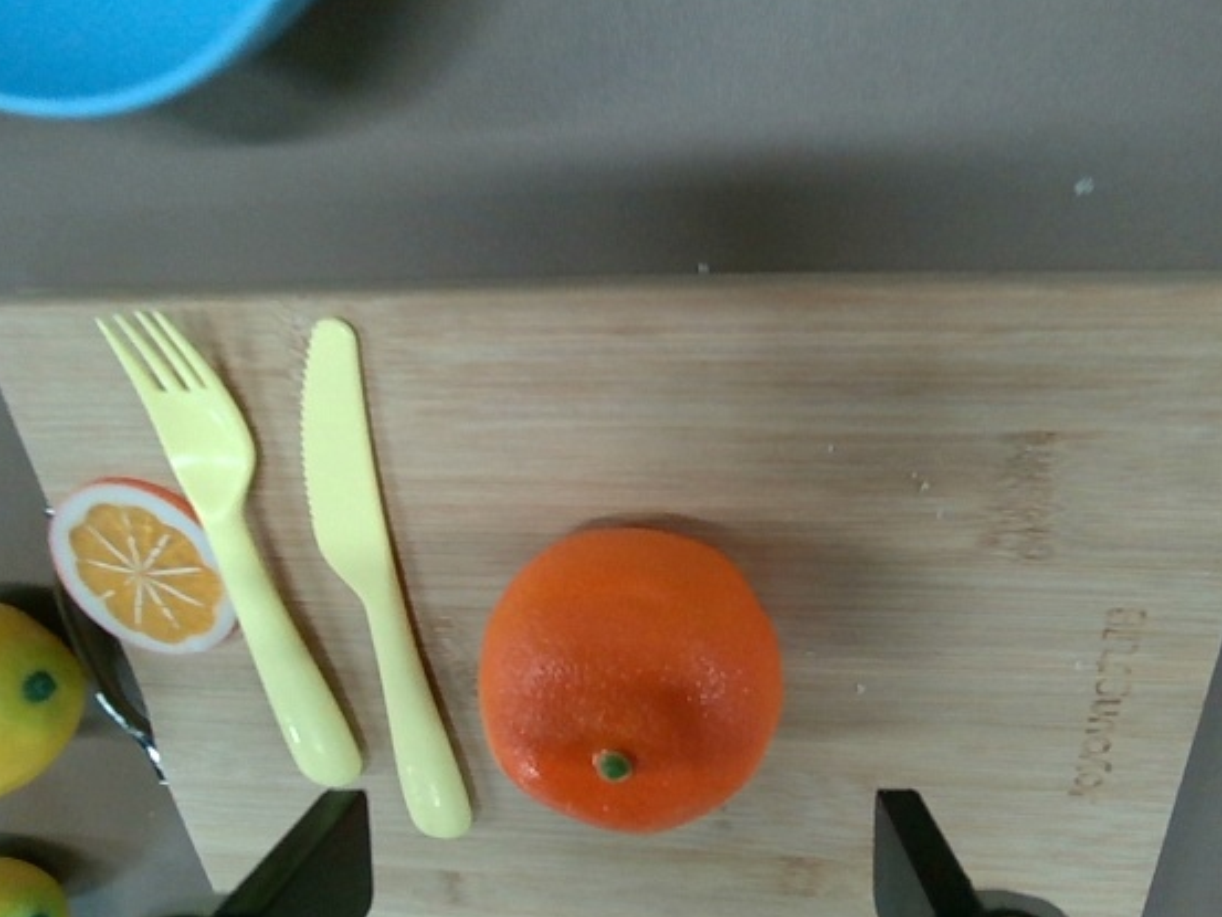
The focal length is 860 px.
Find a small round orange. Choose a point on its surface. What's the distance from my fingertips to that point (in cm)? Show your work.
Where the fingertips would meet: pixel (625, 808), depth: about 16.4 cm
Small round orange: pixel (630, 679), depth: about 18.7 cm
Ahead = object depth - fingertip depth = 18.7 - 16.4 = 2.3 cm
Right of the fingertips: about 0.0 cm
Down from the fingertips: about -2.0 cm
Total distance = sqrt(ahead^2 + right^2 + down^2) = sqrt(2.3^2 + 0.0^2 + (-2.0)^2) = 3.0 cm
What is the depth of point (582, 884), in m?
0.296
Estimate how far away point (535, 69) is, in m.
0.194
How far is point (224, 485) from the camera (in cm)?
23.1
